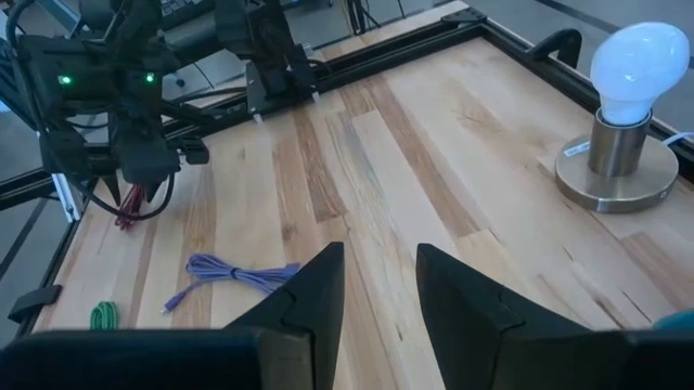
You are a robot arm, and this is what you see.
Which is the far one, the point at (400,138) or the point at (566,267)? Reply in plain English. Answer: The point at (400,138) is the farther one.
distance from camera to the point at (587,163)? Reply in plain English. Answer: The camera is 13.6 in from the point at (587,163).
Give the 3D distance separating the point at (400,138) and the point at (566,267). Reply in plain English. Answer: Around 9.9 in.
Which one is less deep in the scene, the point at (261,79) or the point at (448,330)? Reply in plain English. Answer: Going with the point at (448,330).
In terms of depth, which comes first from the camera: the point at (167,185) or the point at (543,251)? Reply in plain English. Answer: The point at (543,251) is the nearer one.
